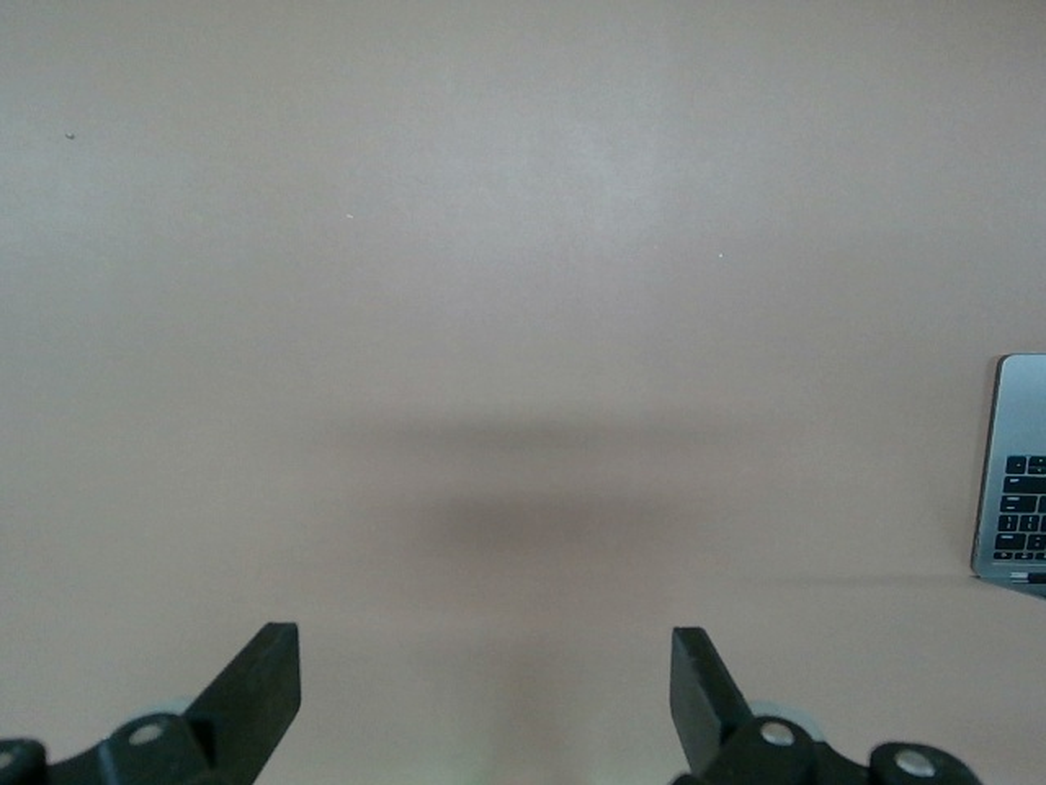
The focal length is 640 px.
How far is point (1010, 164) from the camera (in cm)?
52.8
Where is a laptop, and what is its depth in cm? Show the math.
Pixel: (1007, 556)
Edges: (1008, 355), (1008, 586)
Span in the image = 586 − 355 = 231 px
True span ≈ 21.8 cm
Distance = focal length × true span / span in the image = 640 × 21.8 / 231 = 60.4 cm
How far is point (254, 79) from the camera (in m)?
0.544
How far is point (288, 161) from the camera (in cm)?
55.5
